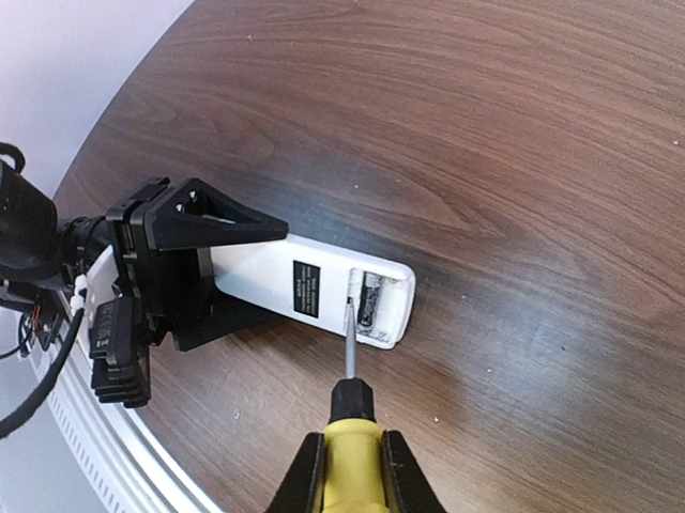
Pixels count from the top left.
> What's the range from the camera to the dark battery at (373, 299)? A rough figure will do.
8 in
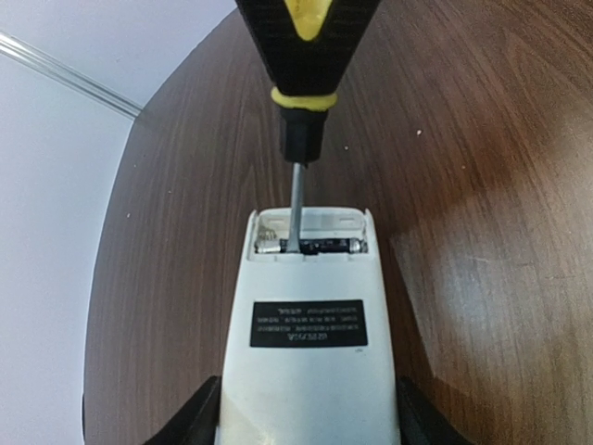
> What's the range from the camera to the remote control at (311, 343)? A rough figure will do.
4 in
